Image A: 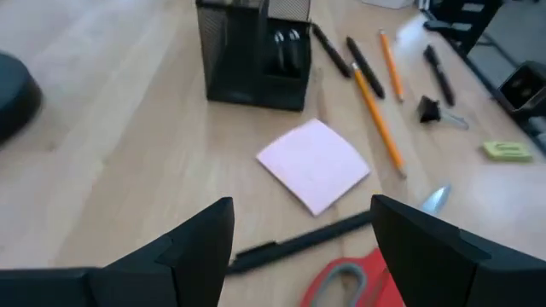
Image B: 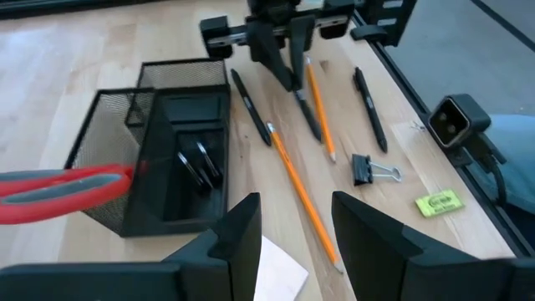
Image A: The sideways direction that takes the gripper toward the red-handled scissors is right.
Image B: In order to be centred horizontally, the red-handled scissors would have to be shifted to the right.
